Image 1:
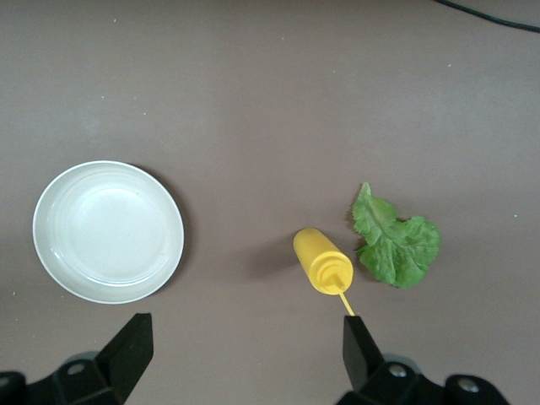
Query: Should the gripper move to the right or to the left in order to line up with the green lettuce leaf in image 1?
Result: Right
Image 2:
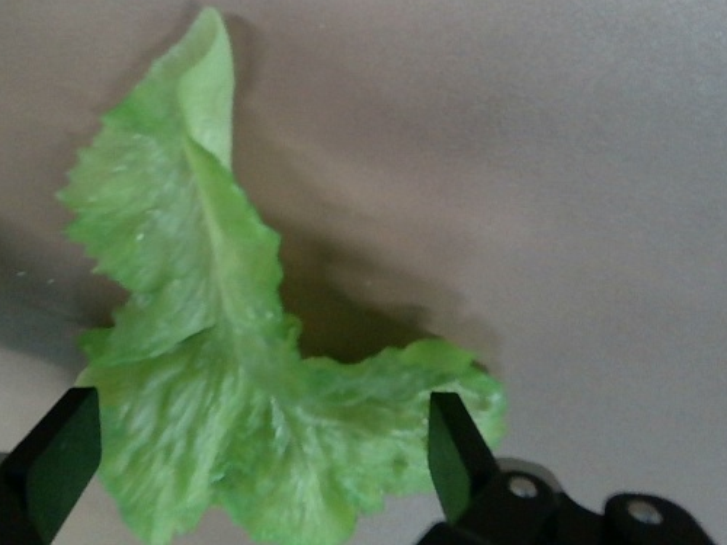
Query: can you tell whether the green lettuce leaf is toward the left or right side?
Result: Left
